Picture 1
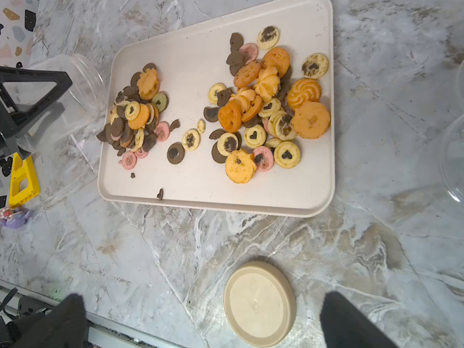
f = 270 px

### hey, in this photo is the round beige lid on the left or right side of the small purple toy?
right

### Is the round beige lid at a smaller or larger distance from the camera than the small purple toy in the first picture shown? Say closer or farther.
closer

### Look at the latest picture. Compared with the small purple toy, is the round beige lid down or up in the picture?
down

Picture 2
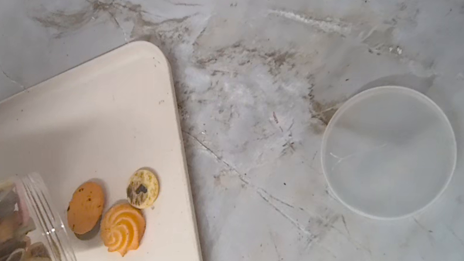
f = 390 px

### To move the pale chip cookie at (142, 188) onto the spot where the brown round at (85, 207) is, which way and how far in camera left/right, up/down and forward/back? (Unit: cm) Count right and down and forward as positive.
-5, +2, +1

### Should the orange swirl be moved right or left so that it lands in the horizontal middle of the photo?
right

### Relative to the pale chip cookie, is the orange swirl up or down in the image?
down

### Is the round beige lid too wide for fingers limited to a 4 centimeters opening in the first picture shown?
yes

